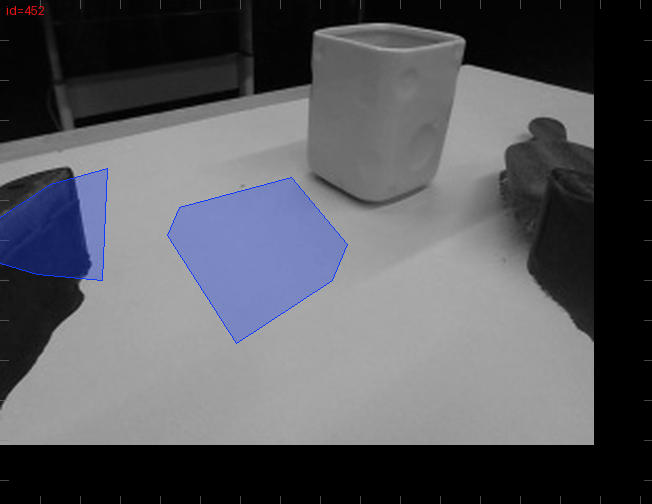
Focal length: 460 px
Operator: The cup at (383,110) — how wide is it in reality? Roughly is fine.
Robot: Looks like 10 cm.
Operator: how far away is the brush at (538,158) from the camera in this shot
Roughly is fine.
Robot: About 30 cm.
